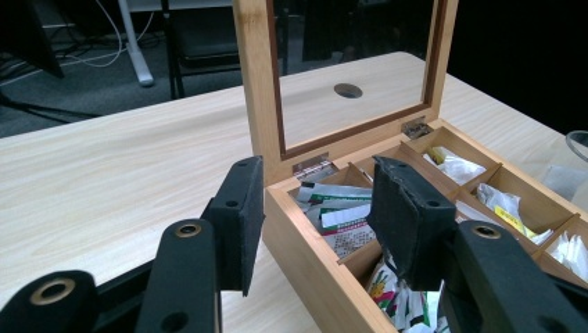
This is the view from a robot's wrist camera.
Q: Does the gap between the lens and the point at x=72, y=121 exceed 300 centimeters? (yes/no)
A: no
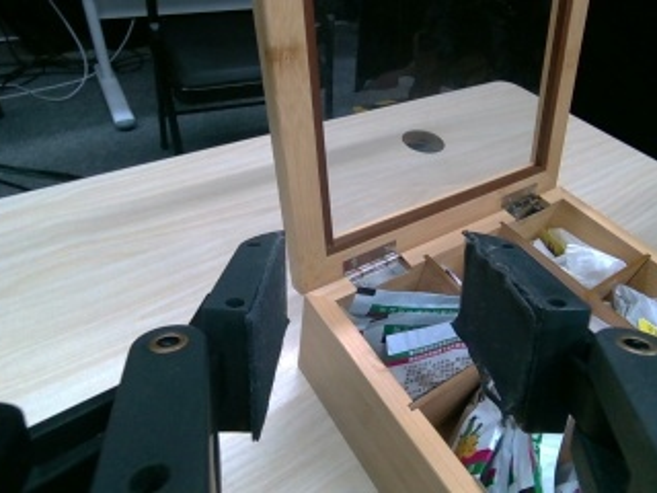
Q: Does the gap between the lens and the point at x=105, y=325 exceed 50 centimeters? (yes/no)
A: no
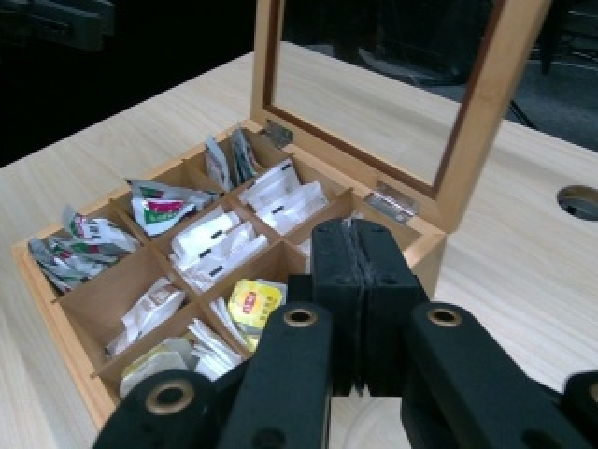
Q: Does the gap between the lens and the point at x=161, y=204 exceed 20 centimeters? (yes/no)
A: yes
